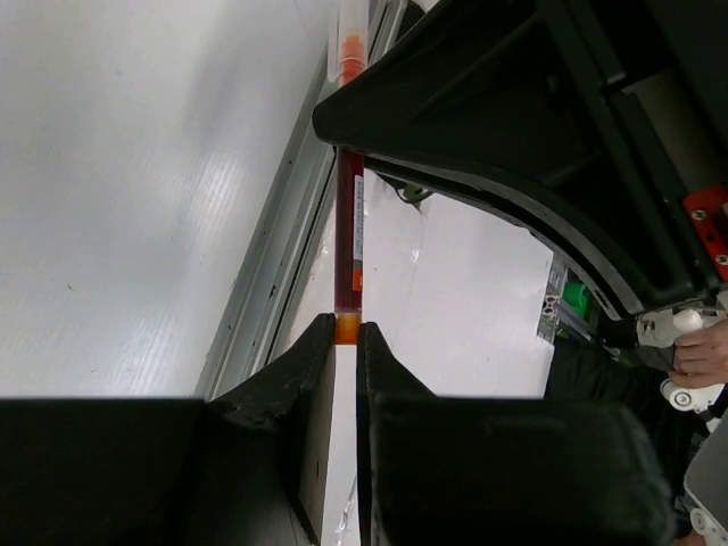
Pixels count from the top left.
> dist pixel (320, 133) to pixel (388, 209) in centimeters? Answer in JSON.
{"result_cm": 34.3}
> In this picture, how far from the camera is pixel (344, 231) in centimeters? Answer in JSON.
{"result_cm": 15.1}
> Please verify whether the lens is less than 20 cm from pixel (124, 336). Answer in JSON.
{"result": false}
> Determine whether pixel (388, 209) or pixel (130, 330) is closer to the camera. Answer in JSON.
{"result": "pixel (130, 330)"}
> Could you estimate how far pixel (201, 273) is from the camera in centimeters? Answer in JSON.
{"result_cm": 34.8}
